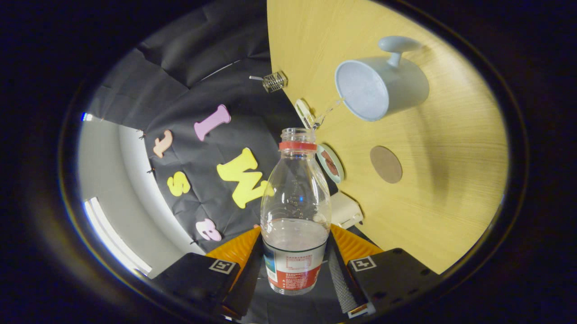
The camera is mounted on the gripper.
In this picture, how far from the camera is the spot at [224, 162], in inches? 33.4 inches.
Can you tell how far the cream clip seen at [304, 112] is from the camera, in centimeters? 58.8 centimeters.
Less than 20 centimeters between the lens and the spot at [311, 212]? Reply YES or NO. YES.
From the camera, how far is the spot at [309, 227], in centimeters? 10.0 centimeters.
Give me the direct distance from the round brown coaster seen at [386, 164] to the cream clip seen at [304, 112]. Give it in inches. 16.8 inches.
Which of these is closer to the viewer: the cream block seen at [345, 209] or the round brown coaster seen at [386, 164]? The round brown coaster.
